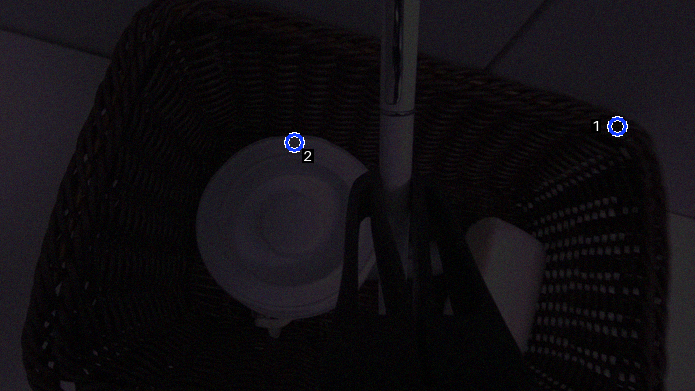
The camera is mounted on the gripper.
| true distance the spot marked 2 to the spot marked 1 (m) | 0.193 |
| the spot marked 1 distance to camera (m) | 0.240 |
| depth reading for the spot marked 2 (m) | 0.259 |
